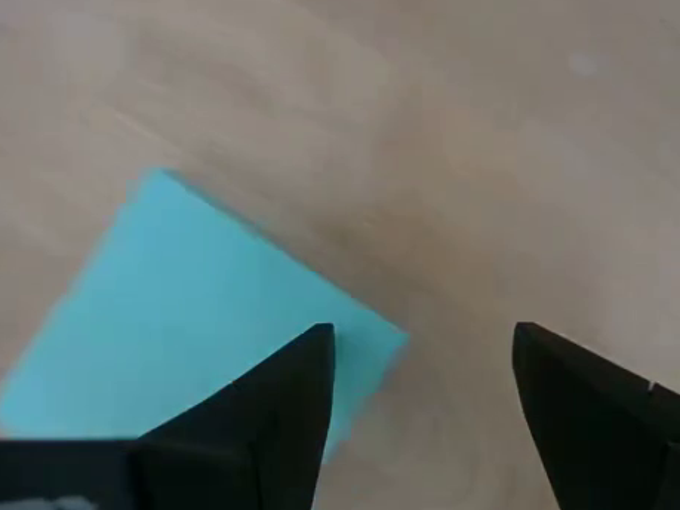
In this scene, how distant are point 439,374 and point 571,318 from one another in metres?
0.038

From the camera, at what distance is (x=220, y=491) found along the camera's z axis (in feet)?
0.163

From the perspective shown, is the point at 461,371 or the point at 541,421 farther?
the point at 461,371

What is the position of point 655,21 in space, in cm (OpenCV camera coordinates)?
(8.0, -5.9, 11.5)

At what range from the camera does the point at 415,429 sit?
0.127 m

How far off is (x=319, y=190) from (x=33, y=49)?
0.277 ft

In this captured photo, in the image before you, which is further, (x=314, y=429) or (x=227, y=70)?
(x=227, y=70)

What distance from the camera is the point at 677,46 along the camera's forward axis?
0.377 ft

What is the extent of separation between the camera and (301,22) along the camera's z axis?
0.125 meters

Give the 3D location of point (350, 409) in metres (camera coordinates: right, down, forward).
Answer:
(0.003, 0.040, 0.123)

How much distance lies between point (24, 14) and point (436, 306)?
133mm

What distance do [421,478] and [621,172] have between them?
0.096 meters

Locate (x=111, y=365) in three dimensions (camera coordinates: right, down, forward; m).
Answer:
(-0.058, 0.028, 0.125)

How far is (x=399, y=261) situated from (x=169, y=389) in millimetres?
67

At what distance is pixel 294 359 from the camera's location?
0.085 meters

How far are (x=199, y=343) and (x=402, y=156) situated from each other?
0.230 ft

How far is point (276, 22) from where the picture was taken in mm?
125

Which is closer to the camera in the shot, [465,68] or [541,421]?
[541,421]

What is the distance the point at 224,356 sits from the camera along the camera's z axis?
0.401 feet

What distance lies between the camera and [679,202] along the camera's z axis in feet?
0.382

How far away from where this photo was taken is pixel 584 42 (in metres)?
0.117
